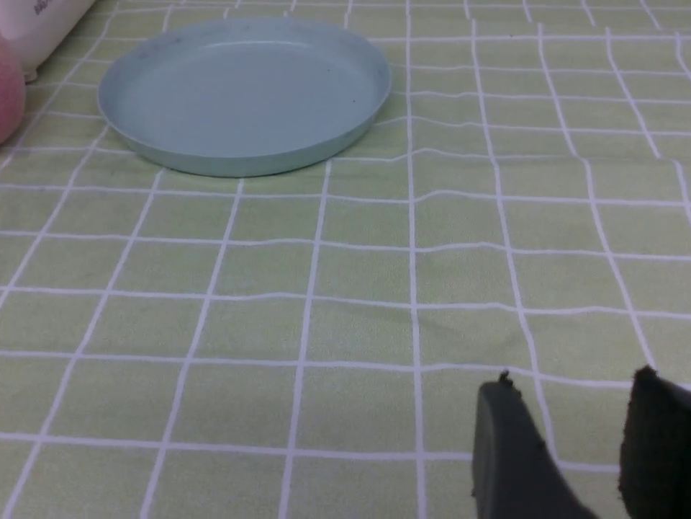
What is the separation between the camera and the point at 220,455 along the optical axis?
23.8 centimetres

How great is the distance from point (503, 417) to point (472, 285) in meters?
0.210

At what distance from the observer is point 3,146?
0.396 meters

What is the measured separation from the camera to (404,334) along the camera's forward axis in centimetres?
28.1

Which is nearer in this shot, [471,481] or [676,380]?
[471,481]

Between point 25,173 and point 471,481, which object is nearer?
point 471,481

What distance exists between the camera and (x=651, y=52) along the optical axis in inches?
18.76

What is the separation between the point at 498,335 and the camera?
28.0cm

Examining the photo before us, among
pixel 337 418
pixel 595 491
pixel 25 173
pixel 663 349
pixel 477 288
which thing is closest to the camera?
pixel 595 491

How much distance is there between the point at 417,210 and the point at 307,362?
0.115 m

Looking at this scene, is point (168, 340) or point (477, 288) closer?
point (168, 340)

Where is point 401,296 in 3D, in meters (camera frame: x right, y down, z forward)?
(0.025, 0.017, 0.298)

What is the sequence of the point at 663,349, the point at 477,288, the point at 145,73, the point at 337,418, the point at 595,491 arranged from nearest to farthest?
1. the point at 595,491
2. the point at 337,418
3. the point at 663,349
4. the point at 477,288
5. the point at 145,73

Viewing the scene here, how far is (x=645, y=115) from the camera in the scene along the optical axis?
1.360ft

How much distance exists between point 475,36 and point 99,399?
0.384 m

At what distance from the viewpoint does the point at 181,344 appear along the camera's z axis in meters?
0.277

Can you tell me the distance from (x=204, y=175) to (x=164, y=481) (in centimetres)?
19.0

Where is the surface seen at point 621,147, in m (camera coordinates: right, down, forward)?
(0.159, -0.065, 0.388)

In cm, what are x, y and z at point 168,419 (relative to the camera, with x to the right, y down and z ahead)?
(-6.8, 6.2, 25.0)

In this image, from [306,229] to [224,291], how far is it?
0.057 metres

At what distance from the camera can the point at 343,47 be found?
467mm

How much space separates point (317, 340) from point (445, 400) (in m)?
0.059

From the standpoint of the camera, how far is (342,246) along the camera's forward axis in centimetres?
32.4
